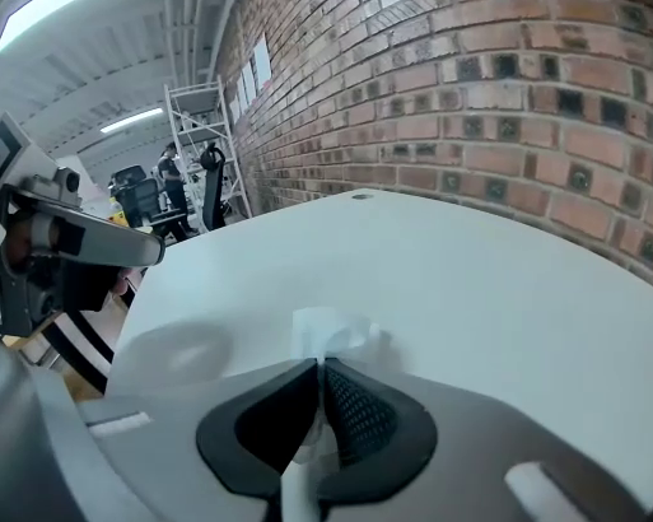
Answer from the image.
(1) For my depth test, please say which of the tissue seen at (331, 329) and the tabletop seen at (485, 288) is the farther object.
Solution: the tabletop
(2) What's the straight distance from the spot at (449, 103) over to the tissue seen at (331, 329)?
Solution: approx. 47.6 cm
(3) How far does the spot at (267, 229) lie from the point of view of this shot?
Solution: approx. 35.1 cm
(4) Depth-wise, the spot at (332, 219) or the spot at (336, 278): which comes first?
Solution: the spot at (336, 278)
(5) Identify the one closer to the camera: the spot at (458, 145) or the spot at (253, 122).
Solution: the spot at (458, 145)
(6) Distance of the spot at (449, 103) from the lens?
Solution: approx. 29.1 cm
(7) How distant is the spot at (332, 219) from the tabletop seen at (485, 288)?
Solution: approx. 26.6 cm
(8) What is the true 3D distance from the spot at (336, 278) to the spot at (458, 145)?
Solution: approx. 38.6 cm
